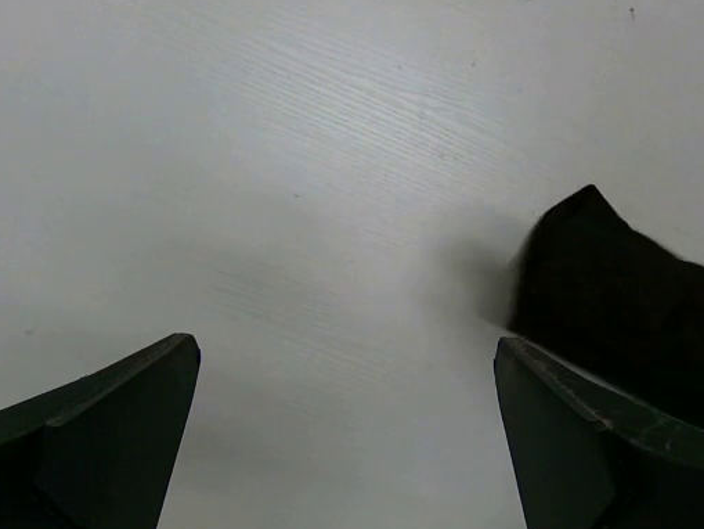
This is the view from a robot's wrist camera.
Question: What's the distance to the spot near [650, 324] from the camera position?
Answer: From the look of it, the spot near [650, 324] is 44.2cm from the camera.

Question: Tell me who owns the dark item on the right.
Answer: The photo can't show who owns it, so I can't tell.

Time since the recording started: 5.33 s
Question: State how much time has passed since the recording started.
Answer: 5.33 s

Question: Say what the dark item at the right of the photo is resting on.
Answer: It is resting on a pale, whitish surface with a faint grain.

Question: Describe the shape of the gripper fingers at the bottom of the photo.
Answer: They look like wedges that taper to narrow tips.

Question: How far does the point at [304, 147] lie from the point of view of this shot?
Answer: The image puts the point at [304, 147] at a depth of 40.9cm.

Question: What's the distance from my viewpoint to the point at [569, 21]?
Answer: The scene depth at the point at [569, 21] is 43.1cm.

